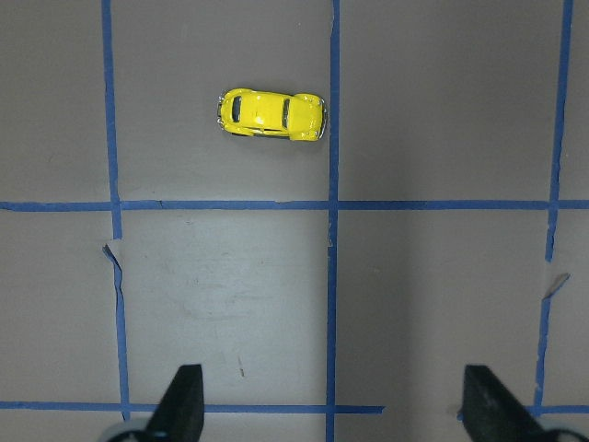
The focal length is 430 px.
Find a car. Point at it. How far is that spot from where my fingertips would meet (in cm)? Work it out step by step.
Where the fingertips would meet: at (330, 375), depth ≈ 16.0 cm
Car: at (248, 112), depth ≈ 42.8 cm
Ahead = object depth - fingertip depth = 42.8 - 16.0 = 26.8 cm
Right of the fingertips ≈ -6.1 cm
Down from the fingertips ≈ -16.8 cm
Distance = √(ahead² + right² + down²) = √(26.8² + (-6.1)² + (-16.8)²) = 32.2 cm
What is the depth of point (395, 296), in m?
0.484
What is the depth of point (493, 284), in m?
0.481
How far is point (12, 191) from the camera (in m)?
0.477
